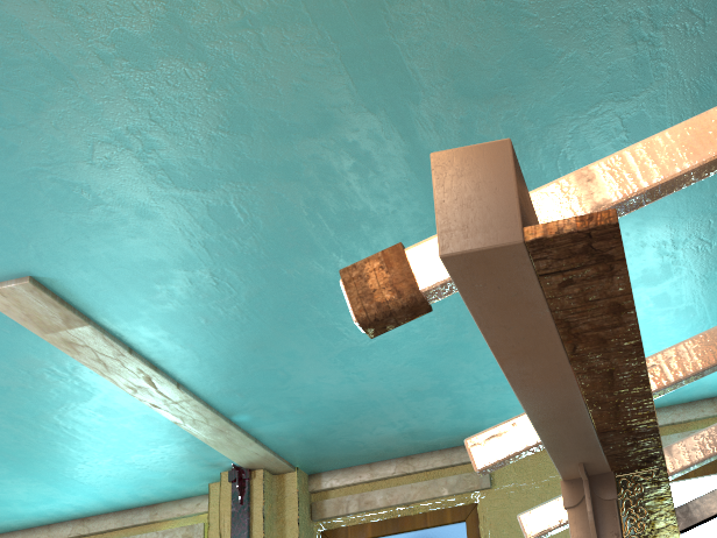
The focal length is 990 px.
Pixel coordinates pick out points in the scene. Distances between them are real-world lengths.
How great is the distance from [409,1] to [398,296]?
2224mm

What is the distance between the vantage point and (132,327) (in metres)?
6.75

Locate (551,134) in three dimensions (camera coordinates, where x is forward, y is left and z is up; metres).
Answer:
(5.11, -0.98, 0.70)

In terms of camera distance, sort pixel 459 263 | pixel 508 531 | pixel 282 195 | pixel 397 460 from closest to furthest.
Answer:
pixel 459 263 → pixel 282 195 → pixel 508 531 → pixel 397 460

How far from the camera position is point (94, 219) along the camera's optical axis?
5.66m

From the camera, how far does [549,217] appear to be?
2.41m

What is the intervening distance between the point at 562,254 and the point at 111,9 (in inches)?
114

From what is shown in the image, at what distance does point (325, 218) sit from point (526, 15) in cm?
181

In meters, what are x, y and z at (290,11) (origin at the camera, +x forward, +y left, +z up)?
(4.36, 0.28, 1.07)

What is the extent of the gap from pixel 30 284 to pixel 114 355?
1009 millimetres

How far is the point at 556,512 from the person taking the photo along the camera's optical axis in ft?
14.6

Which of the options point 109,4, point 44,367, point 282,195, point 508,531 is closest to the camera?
point 109,4

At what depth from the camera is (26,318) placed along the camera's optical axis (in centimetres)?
649

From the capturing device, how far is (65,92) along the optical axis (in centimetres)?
479

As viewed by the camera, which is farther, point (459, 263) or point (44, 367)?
point (44, 367)

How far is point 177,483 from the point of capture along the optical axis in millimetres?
9441

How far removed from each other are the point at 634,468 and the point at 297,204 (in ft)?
9.24

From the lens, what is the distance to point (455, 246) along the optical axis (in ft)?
6.60

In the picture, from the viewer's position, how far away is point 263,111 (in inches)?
193

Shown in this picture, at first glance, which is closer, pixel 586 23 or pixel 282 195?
pixel 586 23

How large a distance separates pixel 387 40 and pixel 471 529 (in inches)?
220

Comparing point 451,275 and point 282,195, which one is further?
point 282,195

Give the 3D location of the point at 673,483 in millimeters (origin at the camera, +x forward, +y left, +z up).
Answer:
(8423, -2820, -1913)
